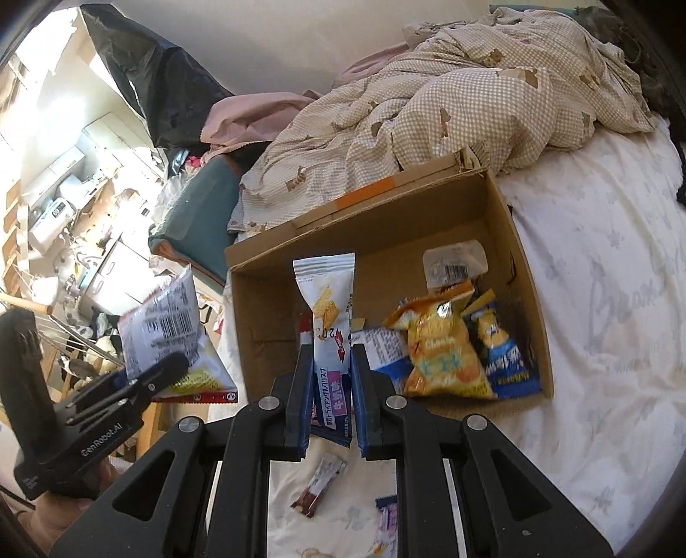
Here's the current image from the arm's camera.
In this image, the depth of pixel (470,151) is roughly 217 millimeters.
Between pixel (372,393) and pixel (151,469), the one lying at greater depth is pixel (372,393).
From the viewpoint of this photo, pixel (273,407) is 74 millimeters away.
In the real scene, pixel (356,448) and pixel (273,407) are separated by 239 millimeters, point to point.
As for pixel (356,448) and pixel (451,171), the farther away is pixel (451,171).
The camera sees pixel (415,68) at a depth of 424 millimeters.
